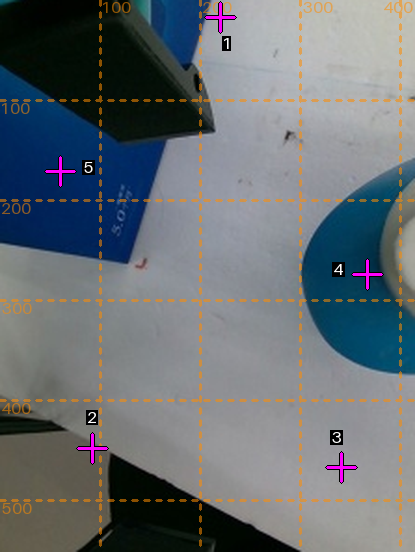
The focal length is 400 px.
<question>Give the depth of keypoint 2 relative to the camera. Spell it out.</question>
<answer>One hundred eight centimetres.</answer>
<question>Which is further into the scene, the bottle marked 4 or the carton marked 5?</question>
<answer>The carton.</answer>
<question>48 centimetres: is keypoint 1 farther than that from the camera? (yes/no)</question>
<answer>No.</answer>
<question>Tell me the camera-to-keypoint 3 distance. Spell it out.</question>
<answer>Twenty-five centimetres.</answer>
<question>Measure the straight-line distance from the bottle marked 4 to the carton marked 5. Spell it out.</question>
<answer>Eighteen centimetres.</answer>
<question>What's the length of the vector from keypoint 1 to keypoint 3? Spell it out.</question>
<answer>Thirty-two centimetres.</answer>
